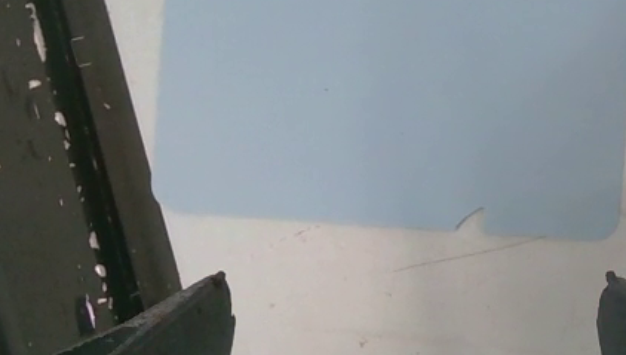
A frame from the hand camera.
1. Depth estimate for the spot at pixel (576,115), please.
Around 29.4 cm
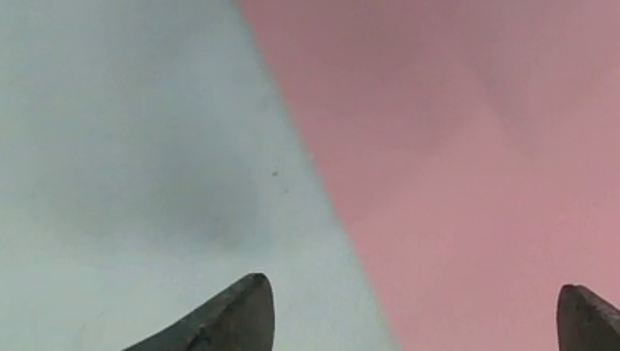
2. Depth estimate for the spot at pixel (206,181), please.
Around 15.6 cm
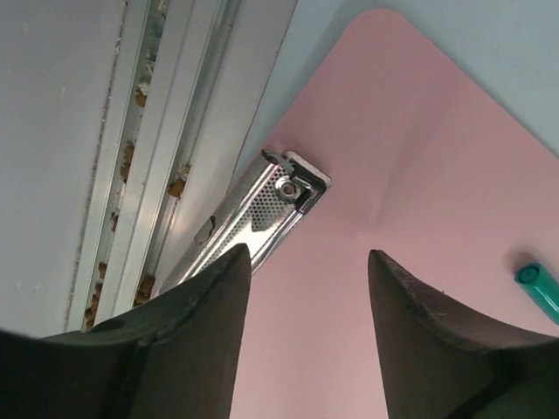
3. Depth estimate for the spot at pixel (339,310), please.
Around 17.7 cm
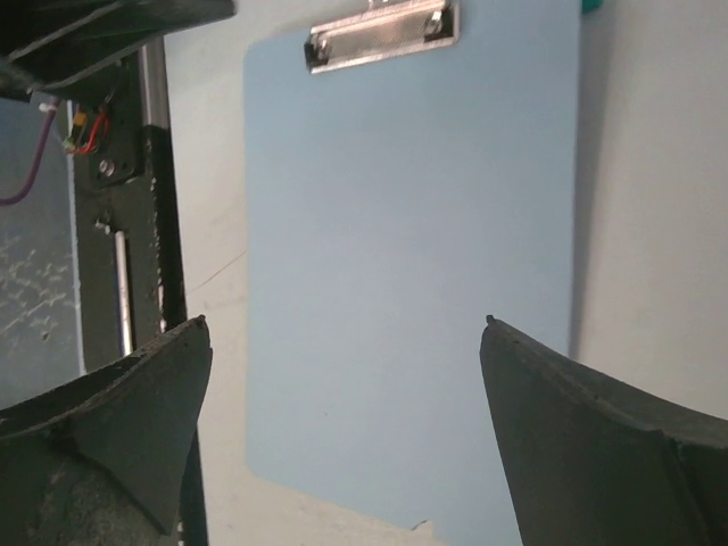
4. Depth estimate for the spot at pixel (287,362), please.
Around 34.4 cm
